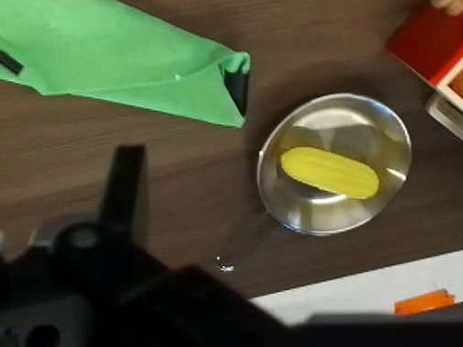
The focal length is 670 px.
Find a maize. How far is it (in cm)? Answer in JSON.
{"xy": [330, 173], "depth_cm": 60.2}
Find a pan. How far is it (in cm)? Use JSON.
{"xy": [387, 152], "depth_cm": 60.5}
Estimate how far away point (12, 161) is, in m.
0.566
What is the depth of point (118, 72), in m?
0.545
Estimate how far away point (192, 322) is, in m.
0.086
